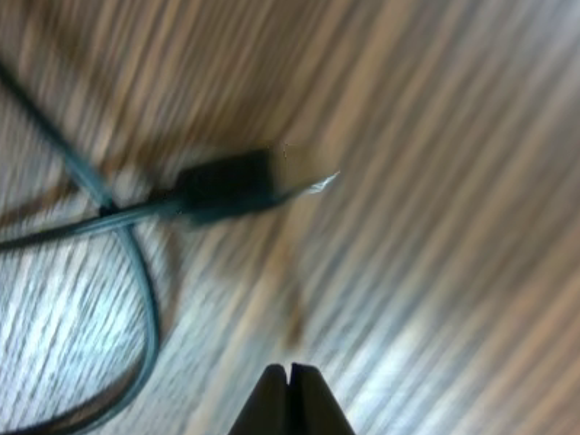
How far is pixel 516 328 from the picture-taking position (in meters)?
0.104

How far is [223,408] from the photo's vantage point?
0.113 meters

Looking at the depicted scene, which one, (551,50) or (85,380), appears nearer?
(551,50)

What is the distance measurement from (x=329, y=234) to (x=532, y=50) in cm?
4.9

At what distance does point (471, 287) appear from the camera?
3.91 inches

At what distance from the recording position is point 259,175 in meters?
0.088

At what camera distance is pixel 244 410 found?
0.073 metres

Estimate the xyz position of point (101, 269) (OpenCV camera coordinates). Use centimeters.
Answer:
(-3.9, 1.1, 9.8)

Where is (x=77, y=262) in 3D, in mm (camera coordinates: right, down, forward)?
(-43, 9, 97)

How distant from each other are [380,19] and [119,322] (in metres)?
0.080

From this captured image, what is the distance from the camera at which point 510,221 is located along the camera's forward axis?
0.093 m

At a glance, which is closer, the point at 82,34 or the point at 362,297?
the point at 82,34

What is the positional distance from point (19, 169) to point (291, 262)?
2.17 inches

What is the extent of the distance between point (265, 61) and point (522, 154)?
0.166 feet

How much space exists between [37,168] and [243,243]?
41 mm

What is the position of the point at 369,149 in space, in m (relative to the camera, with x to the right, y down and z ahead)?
(0.015, -0.013, 0.087)

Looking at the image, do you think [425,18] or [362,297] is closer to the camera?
[425,18]

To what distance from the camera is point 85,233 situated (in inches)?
3.69

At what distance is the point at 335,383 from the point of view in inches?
4.32

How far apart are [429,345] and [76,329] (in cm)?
7.8

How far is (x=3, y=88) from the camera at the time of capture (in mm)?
83
